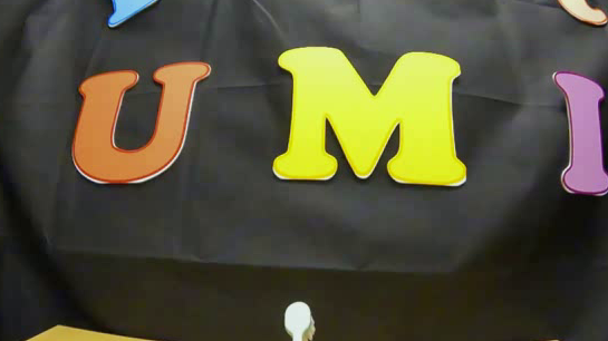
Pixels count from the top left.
Find the distance between point (543,232) and the camera.
Answer:
Point (543,232) sits about 57.8cm away.
Given point (505,268) and point (457,21), return the one closer to the camera.
Answer:
Closer: point (505,268)
Let me know the depth of point (450,95).
Answer:
That's 66.7cm.
Tell me if point (425,149) is beyond 34cm from the camera.
Answer:
Yes.
From point (56,317), how far is point (450,95)?
Answer:
Roughly 97.1cm.
how far away is point (56,317) from the camera in this shot
Answer:
Close to 56.8cm.
